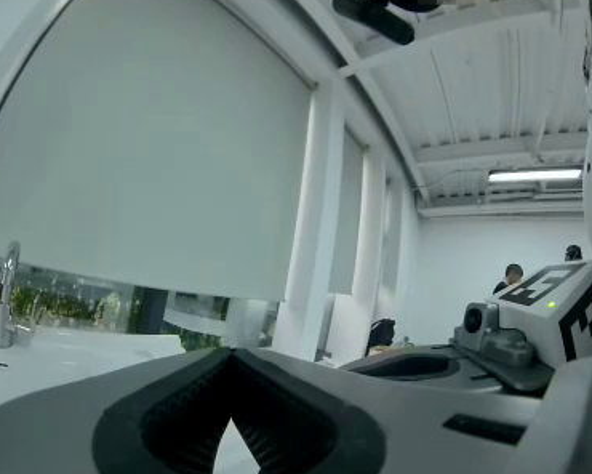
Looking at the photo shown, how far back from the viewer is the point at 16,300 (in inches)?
19.87

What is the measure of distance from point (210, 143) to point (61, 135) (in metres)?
0.597

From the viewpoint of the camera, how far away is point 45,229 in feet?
1.530

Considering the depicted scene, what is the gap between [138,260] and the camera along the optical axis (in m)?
0.723

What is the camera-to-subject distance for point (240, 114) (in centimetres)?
110.3

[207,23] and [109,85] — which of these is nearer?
[109,85]

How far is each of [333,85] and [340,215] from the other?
0.979 m

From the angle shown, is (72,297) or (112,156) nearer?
(112,156)

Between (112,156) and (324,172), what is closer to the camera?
(112,156)

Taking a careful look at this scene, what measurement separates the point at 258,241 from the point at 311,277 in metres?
0.381

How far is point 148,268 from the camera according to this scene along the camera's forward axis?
0.753 metres

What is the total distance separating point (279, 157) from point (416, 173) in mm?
2436

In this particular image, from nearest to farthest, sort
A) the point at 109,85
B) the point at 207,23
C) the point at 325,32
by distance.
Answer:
the point at 109,85 → the point at 207,23 → the point at 325,32

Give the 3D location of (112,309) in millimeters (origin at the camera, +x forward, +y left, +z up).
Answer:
(824, 773, -333)

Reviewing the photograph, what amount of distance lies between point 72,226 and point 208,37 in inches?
42.64

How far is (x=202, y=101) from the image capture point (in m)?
0.917

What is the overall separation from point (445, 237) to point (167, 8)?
4170 millimetres

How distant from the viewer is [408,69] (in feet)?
5.828

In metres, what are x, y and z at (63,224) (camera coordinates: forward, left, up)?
(0.511, 0.694, 0.033)

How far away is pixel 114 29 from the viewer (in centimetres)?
56.3

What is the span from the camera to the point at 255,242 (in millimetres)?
1205

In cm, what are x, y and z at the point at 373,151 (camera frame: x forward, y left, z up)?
(243.1, -81.1, 85.4)

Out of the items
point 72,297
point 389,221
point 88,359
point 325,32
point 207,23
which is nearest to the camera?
point 88,359
